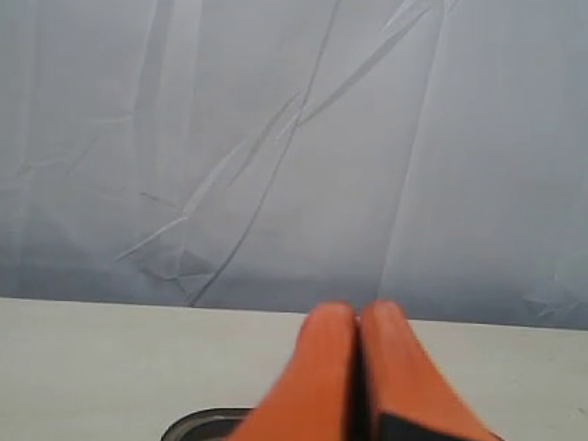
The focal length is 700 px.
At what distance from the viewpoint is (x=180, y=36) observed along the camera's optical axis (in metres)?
0.711

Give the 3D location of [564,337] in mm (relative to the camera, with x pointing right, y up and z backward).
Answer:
(345, -149, -889)

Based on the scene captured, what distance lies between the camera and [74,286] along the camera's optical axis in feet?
2.583

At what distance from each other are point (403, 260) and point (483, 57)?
264mm

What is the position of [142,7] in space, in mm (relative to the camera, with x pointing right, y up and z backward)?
(-149, 209, -693)

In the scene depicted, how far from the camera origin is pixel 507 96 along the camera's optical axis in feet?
2.683

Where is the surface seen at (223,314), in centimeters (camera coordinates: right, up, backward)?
(-7.4, -9.9, -76.4)

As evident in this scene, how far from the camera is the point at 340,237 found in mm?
839

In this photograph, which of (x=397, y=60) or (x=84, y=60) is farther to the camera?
(x=397, y=60)

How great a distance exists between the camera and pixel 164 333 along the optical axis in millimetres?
697

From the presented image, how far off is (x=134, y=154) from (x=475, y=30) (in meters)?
0.402

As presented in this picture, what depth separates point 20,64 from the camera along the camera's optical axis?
69.0cm

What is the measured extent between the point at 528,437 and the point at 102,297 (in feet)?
1.523

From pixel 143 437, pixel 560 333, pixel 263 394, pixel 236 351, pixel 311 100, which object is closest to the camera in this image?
pixel 143 437

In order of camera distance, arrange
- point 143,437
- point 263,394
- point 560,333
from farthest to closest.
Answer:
point 560,333, point 263,394, point 143,437

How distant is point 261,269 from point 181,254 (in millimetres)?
94

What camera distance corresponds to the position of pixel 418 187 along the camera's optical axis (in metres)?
0.836

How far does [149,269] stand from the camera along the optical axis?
799mm

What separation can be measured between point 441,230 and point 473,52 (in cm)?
22.2

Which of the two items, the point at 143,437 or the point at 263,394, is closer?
the point at 143,437

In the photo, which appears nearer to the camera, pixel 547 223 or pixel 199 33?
pixel 199 33

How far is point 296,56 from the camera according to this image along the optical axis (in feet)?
2.442

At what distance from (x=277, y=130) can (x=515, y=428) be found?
385 mm
